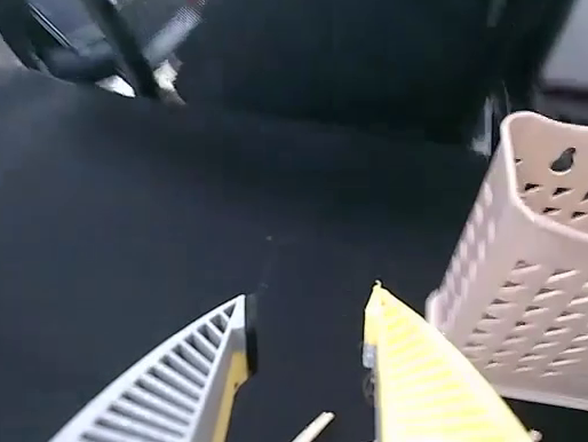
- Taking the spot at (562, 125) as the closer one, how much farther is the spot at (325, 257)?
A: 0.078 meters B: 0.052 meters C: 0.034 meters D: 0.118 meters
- D
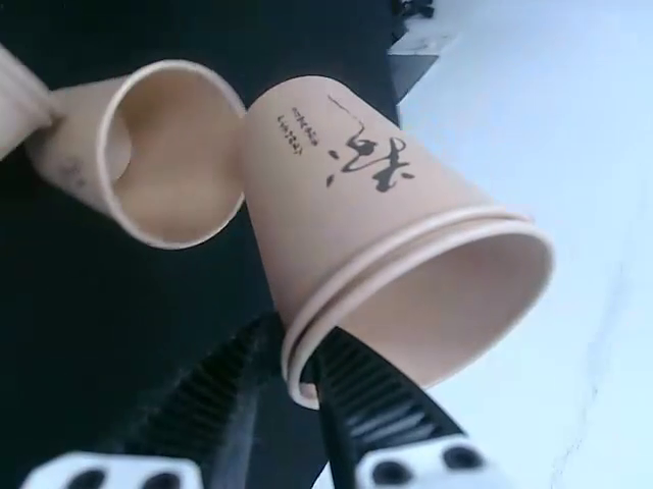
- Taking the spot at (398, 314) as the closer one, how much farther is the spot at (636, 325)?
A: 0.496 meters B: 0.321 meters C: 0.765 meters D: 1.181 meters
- B
